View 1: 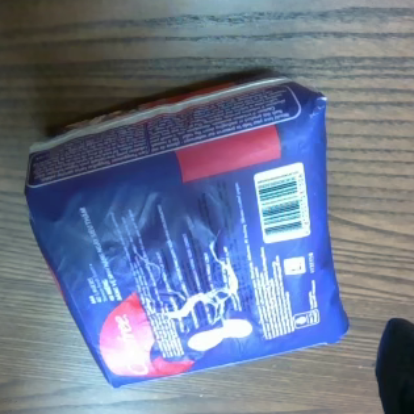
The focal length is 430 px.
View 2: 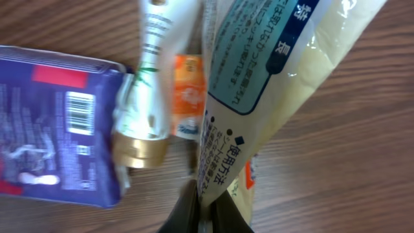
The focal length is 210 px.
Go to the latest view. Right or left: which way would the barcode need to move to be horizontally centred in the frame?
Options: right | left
right
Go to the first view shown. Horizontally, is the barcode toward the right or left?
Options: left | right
right
